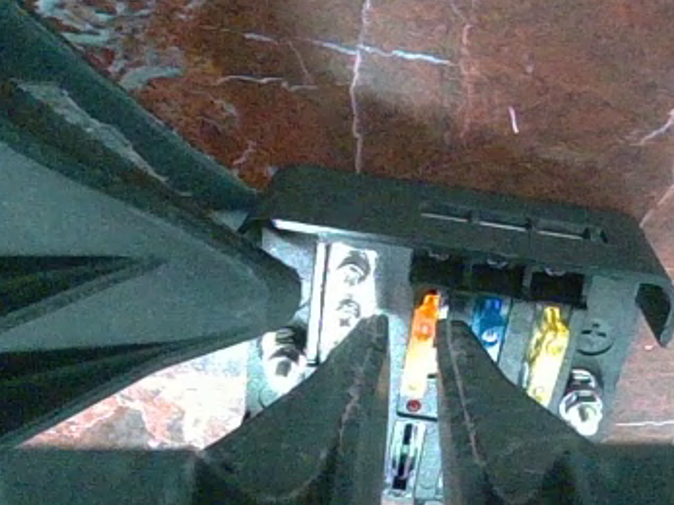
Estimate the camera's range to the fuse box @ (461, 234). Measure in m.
~0.15 m
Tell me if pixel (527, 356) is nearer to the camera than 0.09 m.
No
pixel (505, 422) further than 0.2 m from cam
No
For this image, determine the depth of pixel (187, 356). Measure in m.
~0.14 m
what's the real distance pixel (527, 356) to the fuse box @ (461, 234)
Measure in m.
~0.03 m
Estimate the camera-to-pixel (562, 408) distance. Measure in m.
~0.17 m
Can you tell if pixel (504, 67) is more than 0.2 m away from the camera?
No
